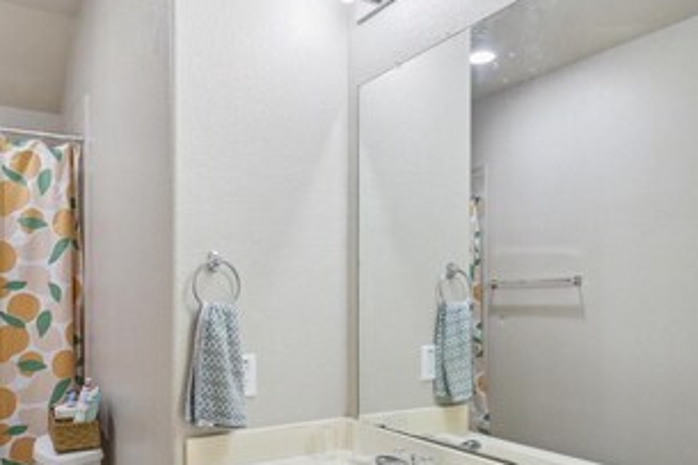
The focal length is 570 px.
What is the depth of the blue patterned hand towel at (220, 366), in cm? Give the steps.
Opposite edges: (216, 302), (216, 430)
Physical size ≈ 33.4 cm
Size in pixels = 430 − 302 = 128 px
Distance = focal length × physical size / size in pixels = 570 × 33.4 / 128 = 148.7 cm
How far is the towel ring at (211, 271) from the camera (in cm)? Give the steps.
Opposite edges: (207, 252), (207, 300)
Physical size ≈ 12.9 cm
Size in pixels = 300 − 252 = 48 px
Distance = focal length × physical size / size in pixels = 570 × 12.9 / 48 = 153.2 cm
